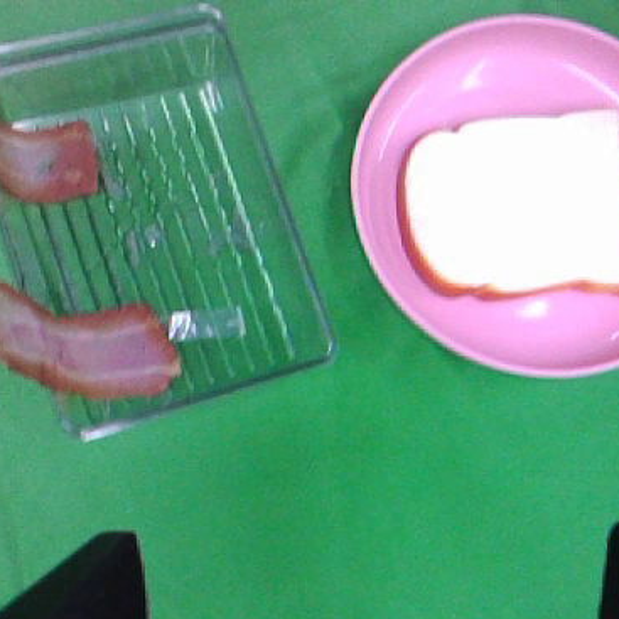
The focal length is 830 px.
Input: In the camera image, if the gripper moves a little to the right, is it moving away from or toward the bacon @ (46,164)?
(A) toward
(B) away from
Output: B
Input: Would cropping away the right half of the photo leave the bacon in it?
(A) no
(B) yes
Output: B
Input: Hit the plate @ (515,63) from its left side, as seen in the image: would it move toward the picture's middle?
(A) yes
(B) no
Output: B
